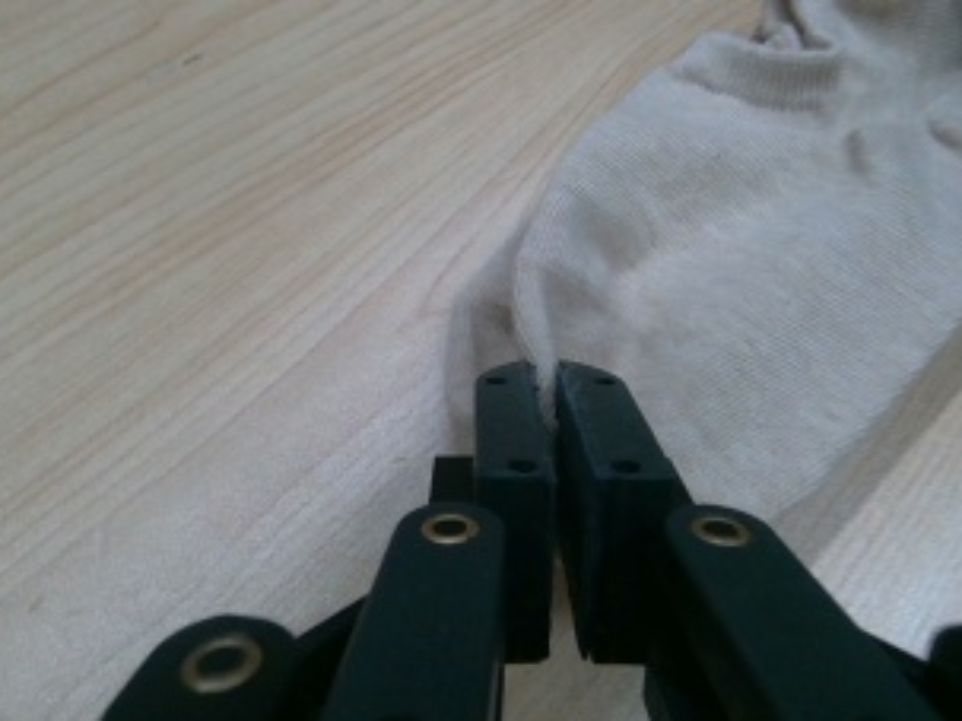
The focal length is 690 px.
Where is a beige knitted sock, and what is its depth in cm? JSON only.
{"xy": [792, 211], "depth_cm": 14.7}
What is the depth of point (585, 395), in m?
0.095
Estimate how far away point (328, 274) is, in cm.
15.5
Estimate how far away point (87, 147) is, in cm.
17.3
